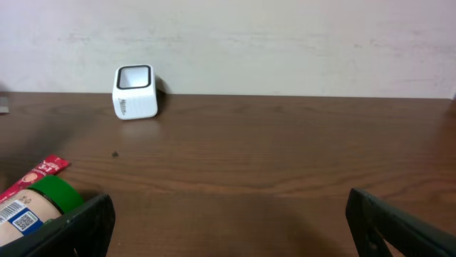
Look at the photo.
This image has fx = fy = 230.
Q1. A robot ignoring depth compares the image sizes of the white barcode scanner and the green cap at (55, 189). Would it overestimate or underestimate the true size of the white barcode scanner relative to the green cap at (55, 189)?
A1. Underestimate.

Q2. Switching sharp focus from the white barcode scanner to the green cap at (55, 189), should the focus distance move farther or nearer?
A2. Nearer.

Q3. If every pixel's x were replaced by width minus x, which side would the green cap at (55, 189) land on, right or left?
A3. Right.

